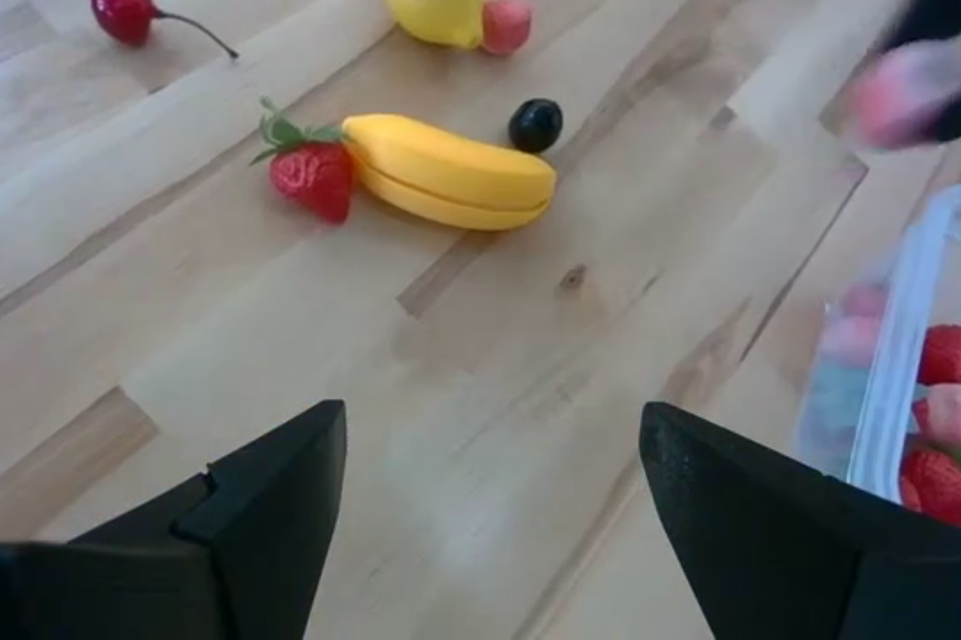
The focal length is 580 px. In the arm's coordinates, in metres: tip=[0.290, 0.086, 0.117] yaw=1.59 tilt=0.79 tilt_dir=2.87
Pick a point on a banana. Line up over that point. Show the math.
Banana: pixel (471, 184)
Where the gripper would land: (387, 494)
Gap right in the image ≈ 0.023 m
Gap up in the image ≈ 0.115 m
Image right, in the arm's axes = (cos(yaw), sin(yaw)) = (cos(1.59), sin(1.59)) = (-0.019, 1.000)
Image up, in the arm's axes = (-sin(yaw), cos(yaw)) = (-1.000, -0.019)
Move = gap right × image right + gap up × image up = 0.023 × (-0.019, 1.000) + 0.115 × (-1.000, -0.019) = (-0.115, 0.021) m
Target = tip + move = (0.290, 0.086) + (-0.115, 0.021) = (0.175, 0.107) m
Length of the move = √((-0.115)² + 0.021²) = 0.117 m
Already lined up (within 0.02 m)? 0.117 ≥ 0.02, so no
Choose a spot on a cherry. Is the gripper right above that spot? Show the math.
Cherry: pixel (120, 24)
Where the gripper would land: (387, 494)
Gap right in the image ≈ -0.119 m
Gap up in the image ≈ 0.177 m
Image right, in the arm's axes = (cos(yaw), sin(yaw)) = (cos(1.59), sin(1.59)) = (-0.019, 1.000)
Image up, in the arm's axes = (-sin(yaw), cos(yaw)) = (-1.000, -0.019)
Move = gap right × image right + gap up × image up = -0.119 × (-0.019, 1.000) + 0.177 × (-1.000, -0.019) = (-0.175, -0.122) m
Target = tip + move = (0.290, 0.086) + (-0.175, -0.122) = (0.115, -0.036) m
Length of the move = √((-0.175)² + (-0.122)²) = 0.213 m
Lined up (within 0.02 m)? 0.213 ≥ 0.02, so no
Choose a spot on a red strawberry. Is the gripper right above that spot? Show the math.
Red strawberry: pixel (956, 355)
Where the gripper would land: (387, 494)
Gap right in the image ≈ 0.255 m
Gap up in the image ≈ 0.062 m
Image right, in the arm's axes = (cos(yaw), sin(yaw)) = (cos(1.59), sin(1.59)) = (-0.019, 1.000)
Image up, in the arm's axes = (-sin(yaw), cos(yaw)) = (-1.000, -0.019)
Move = gap right × image right + gap up × image up = 0.255 × (-0.019, 1.000) + 0.062 × (-1.000, -0.019) = (-0.067, 0.254) m
Target = tip + move = (0.290, 0.086) + (-0.067, 0.254) = (0.223, 0.340) m
Length of the move = √((-0.067)² + 0.254²) = 0.263 m
Lined up (within 0.02 m)? 0.263 ≥ 0.02, so no
